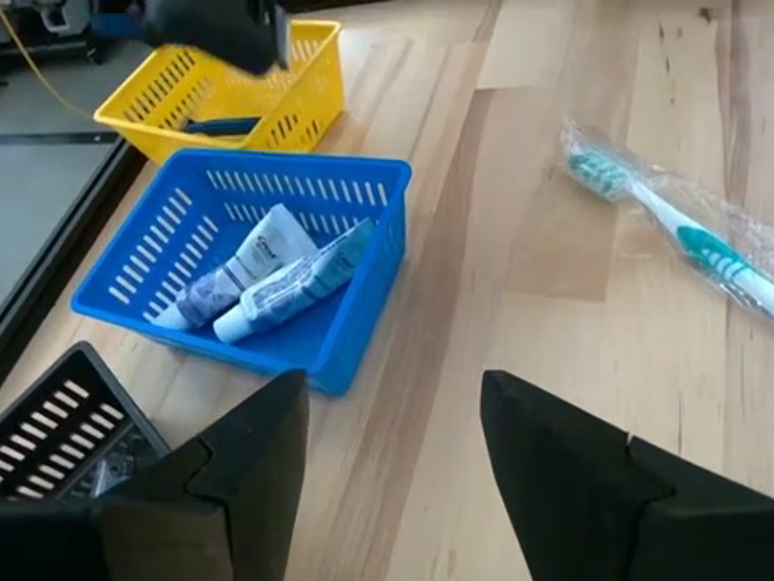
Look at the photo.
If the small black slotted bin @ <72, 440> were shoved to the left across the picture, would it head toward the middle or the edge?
the edge
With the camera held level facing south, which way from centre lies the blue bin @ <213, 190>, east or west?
east
